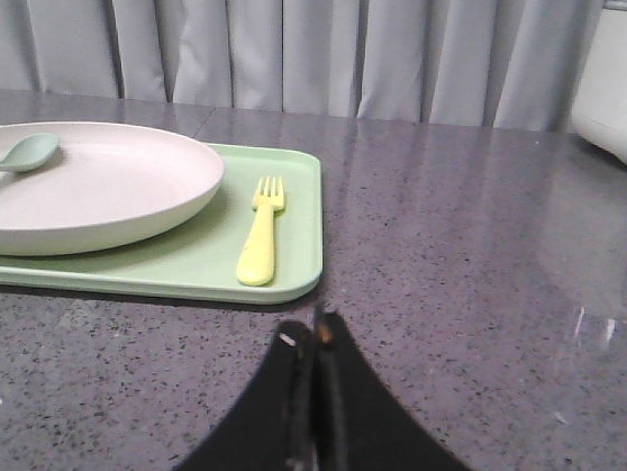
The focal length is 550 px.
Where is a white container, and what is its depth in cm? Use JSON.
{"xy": [617, 110], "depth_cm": 57.6}
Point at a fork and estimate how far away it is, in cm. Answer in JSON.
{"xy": [255, 266], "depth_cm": 32.4}
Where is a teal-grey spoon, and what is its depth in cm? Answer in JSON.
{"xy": [33, 150], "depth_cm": 46.0}
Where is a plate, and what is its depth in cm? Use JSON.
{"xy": [120, 183], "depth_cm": 44.8}
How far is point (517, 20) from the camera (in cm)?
69.1
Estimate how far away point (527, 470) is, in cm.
21.2
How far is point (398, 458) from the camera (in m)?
0.066
